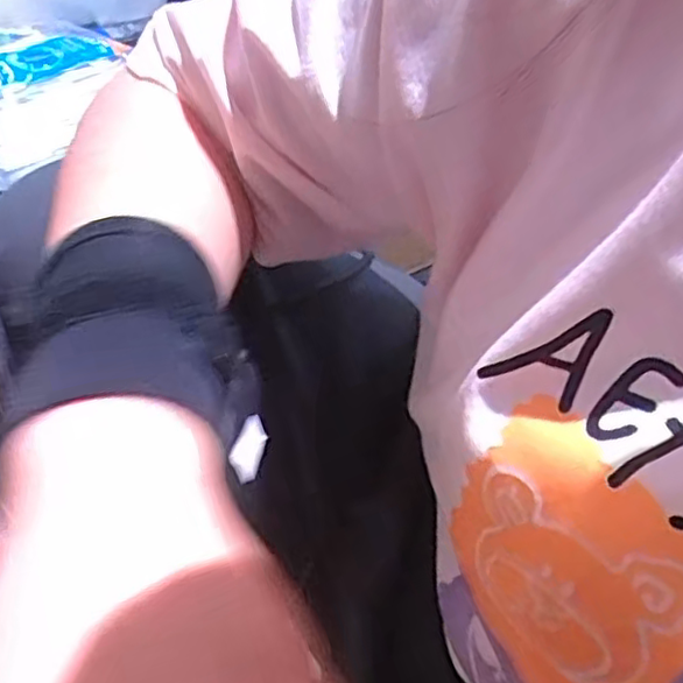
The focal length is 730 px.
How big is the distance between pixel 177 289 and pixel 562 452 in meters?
0.12

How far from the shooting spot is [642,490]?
0.20 metres

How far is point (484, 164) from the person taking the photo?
9.29 inches

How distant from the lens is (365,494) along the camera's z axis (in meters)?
0.40

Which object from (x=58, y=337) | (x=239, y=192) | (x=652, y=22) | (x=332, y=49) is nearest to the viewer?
(x=652, y=22)

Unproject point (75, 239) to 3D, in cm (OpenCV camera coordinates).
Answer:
(-9.3, -3.5, 24.2)

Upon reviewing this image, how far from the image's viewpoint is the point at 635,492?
19.8 centimetres

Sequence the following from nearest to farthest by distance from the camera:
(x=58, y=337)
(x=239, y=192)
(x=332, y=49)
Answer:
(x=58, y=337) → (x=332, y=49) → (x=239, y=192)

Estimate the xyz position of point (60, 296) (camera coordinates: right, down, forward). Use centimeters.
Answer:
(-8.8, -1.4, 22.0)

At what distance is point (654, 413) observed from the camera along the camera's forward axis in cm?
20.7

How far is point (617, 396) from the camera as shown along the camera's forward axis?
0.703 ft

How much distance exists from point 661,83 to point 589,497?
111 millimetres

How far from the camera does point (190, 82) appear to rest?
0.954 ft

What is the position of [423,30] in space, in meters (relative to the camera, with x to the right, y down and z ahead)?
(0.024, -0.092, 0.211)

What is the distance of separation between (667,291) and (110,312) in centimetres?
15.2

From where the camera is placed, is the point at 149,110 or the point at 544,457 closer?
the point at 544,457

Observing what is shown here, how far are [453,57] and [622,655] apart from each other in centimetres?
17.0

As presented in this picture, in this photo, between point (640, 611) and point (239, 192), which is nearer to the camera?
point (640, 611)

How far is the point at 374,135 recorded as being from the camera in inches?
9.26

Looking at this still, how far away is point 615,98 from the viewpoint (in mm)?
204

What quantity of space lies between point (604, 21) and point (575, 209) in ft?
0.19

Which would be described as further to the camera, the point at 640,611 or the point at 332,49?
the point at 332,49

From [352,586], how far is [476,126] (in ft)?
0.86
